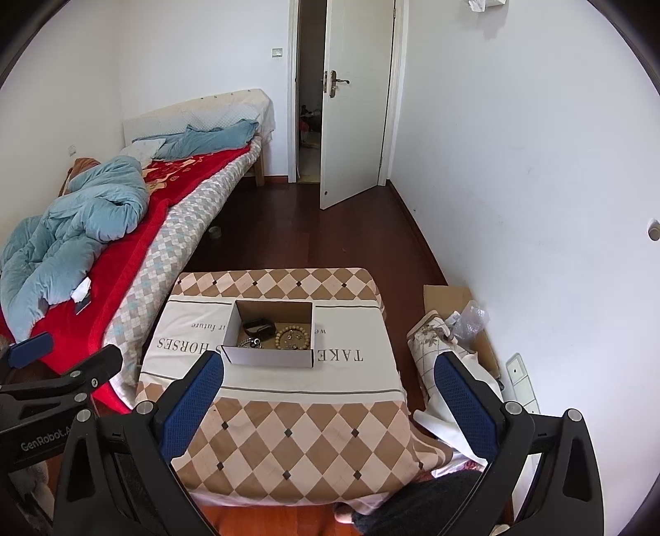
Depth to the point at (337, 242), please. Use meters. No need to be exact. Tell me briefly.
Maybe 1.6m.
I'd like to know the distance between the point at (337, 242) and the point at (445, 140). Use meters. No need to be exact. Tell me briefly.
I'd say 0.9m.
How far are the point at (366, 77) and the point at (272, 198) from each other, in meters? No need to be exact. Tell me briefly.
The distance is about 1.3m.
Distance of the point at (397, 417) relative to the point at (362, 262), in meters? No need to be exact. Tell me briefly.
Looks like 1.1m.
